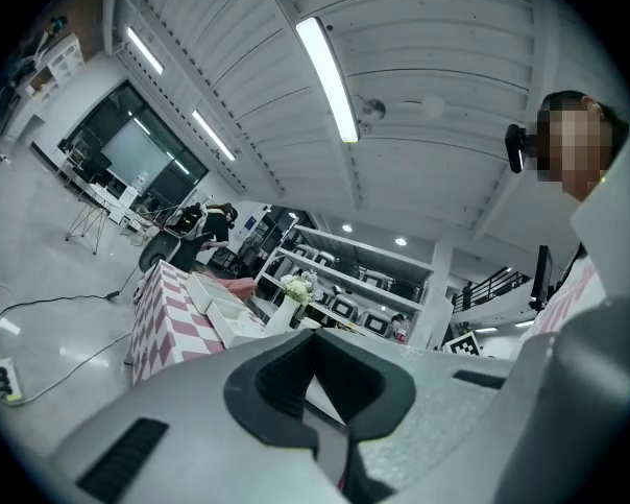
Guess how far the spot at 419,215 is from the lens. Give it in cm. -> About 229.6 cm
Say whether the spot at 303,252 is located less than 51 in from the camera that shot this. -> No
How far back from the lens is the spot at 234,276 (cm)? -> About 470.2 cm
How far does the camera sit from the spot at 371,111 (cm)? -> About 102.3 cm
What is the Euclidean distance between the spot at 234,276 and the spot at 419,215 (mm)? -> About 5138 mm
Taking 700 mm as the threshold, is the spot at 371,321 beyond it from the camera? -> Yes
